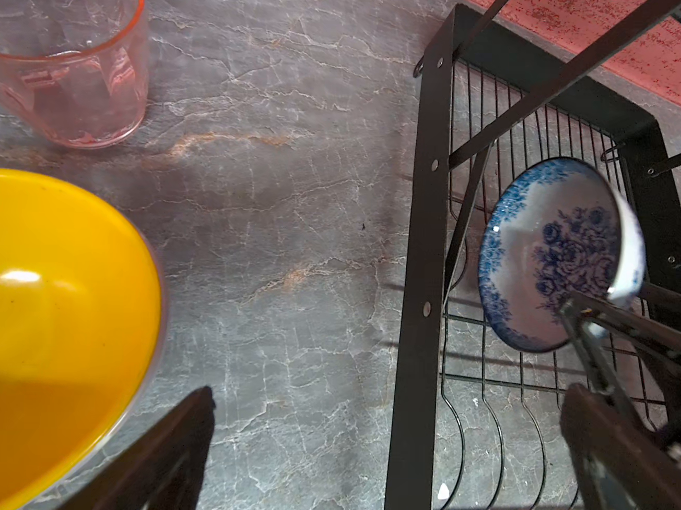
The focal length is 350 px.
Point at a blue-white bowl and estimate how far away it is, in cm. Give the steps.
Pixel: (564, 234)
Endpoints: (481, 298), (627, 204)
Size in pixels = sqrt((627 - 481)^2 + (298 - 204)^2) = 174 px
Real size: about 11.5 cm
Distance = focal length * real size / size in pixels = 350 * 11.5 / 174 = 23.1 cm
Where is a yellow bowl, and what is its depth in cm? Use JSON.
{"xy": [27, 319], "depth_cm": 15.5}
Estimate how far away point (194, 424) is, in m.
0.085
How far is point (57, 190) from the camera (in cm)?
13.7
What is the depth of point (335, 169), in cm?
28.2
